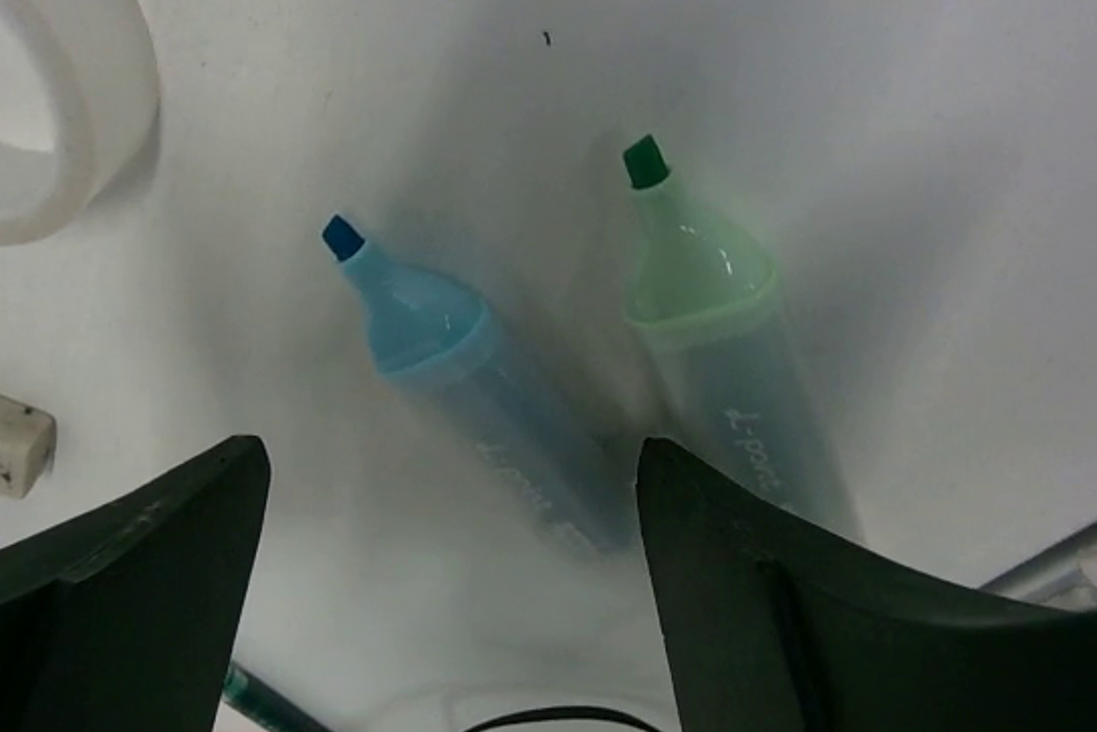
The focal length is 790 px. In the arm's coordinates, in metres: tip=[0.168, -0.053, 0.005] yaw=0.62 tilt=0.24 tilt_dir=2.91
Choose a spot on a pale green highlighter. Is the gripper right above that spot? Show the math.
Pale green highlighter: at (704, 299)
Spot straight below the gripper: (455, 425)
Gap right in the image ≈ 0.040 m
Gap up in the image ≈ 0.041 m
Image right, in the arm's axes = (cos(yaw), sin(yaw)) = (cos(0.62), sin(0.62)) = (0.814, 0.581)
Image up, in the arm's axes = (-sin(yaw), cos(yaw)) = (-0.581, 0.814)
Move = gap right · image right + gap up · image up = 0.040 · (0.814, 0.581) + 0.041 · (-0.581, 0.814) = (0.009, 0.057) m
Target = tip + move = (0.168, -0.053) + (0.009, 0.057) = (0.177, 0.004) m
Distance to move = √(0.009² + 0.057²) = 0.058 m
Lined up (within 0.02 m)? 0.058 ≥ 0.02, so no
